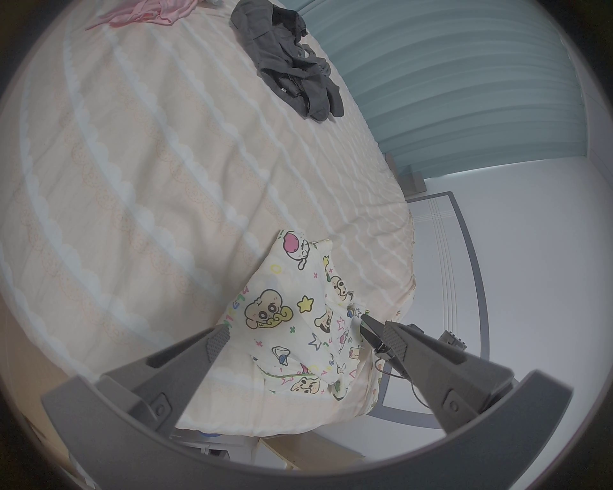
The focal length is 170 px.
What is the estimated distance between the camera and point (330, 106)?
0.40 m

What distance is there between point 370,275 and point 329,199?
25.6 centimetres

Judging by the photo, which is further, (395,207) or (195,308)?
(395,207)

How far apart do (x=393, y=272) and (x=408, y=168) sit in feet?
4.46

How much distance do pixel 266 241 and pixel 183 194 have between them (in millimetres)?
116

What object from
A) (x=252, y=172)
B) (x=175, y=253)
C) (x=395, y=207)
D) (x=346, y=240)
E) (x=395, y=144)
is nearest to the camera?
(x=175, y=253)

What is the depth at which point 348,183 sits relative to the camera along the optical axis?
0.46 metres

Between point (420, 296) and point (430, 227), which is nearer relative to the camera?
point (420, 296)

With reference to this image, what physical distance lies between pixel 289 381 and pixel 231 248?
195mm

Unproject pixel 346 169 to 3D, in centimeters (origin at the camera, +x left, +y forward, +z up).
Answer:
(-12.7, 47.2, 23.2)

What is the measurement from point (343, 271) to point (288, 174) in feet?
0.77

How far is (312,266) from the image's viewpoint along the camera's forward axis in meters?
0.21

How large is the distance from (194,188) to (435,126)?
1.66 m

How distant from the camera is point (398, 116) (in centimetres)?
98.3

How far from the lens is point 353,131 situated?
24.80 inches

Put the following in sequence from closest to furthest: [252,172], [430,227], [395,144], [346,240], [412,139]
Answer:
1. [252,172]
2. [346,240]
3. [430,227]
4. [412,139]
5. [395,144]

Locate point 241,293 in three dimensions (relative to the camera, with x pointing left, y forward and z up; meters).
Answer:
(0.069, 0.167, -0.052)

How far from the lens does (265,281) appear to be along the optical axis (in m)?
0.17

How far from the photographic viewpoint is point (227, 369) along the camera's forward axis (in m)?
0.15

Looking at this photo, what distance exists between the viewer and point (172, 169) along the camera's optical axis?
134 millimetres

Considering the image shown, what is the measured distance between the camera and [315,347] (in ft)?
0.60

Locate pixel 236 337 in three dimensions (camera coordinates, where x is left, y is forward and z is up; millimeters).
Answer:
(75, 157, -100)

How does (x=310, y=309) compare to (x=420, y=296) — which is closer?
(x=310, y=309)
